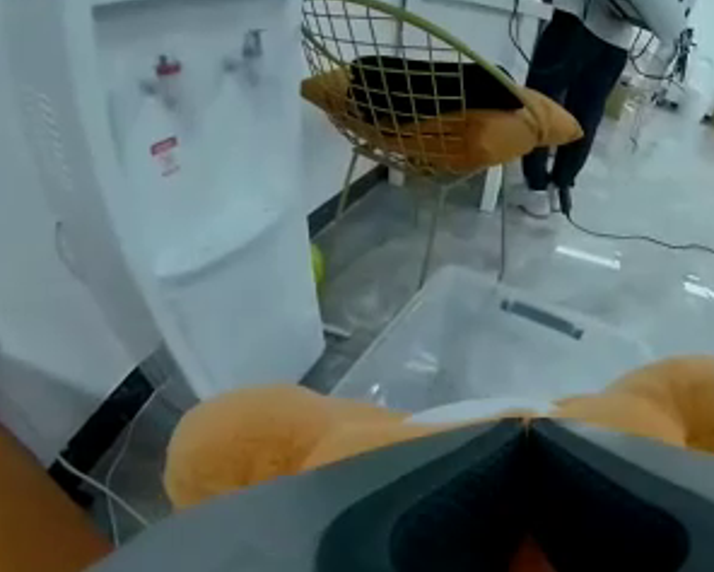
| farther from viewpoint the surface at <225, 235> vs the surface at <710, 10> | the surface at <710, 10> |
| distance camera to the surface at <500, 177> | 128 cm |
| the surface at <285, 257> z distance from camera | 65 cm |
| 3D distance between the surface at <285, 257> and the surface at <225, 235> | 15 cm |
